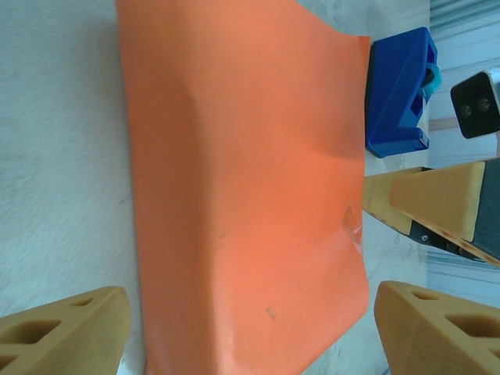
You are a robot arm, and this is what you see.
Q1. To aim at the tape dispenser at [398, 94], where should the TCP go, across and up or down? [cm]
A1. 18.3 right, then 0.9 up

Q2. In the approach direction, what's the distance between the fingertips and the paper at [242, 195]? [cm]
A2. 5.3

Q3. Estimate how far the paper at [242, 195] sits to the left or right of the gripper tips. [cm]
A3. 0.3 left

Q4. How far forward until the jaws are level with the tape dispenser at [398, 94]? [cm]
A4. 31.7

